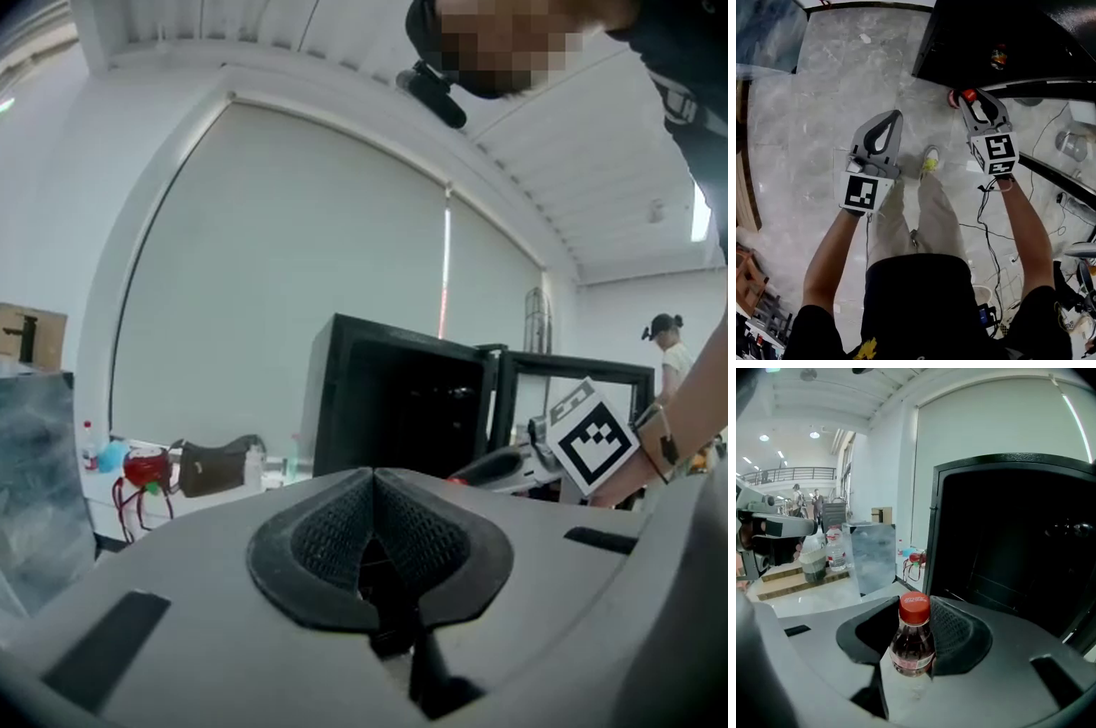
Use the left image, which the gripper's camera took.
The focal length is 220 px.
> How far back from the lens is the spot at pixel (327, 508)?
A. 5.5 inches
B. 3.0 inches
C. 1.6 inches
B
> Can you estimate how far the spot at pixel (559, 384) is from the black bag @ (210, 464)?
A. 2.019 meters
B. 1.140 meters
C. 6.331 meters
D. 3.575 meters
B
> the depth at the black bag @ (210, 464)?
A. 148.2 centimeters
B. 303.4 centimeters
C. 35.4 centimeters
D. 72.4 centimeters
D
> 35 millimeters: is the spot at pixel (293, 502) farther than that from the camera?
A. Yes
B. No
A
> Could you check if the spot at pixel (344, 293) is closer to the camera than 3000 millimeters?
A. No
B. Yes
B
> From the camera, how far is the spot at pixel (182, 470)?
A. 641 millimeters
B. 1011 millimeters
A
